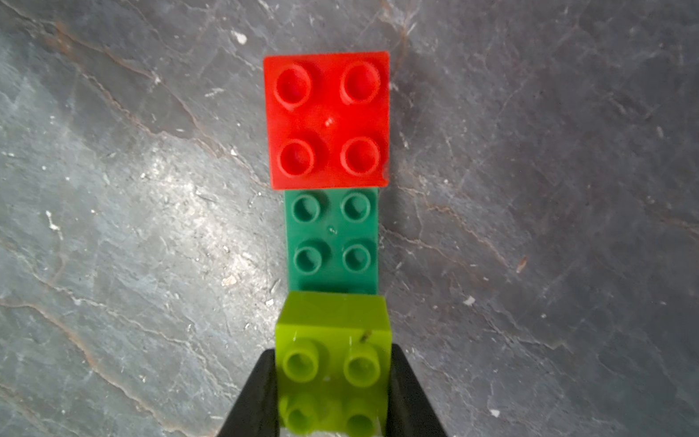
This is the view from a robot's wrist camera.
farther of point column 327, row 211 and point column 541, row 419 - Point column 541, row 419
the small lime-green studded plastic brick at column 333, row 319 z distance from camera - 86 mm
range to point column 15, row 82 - 101 mm
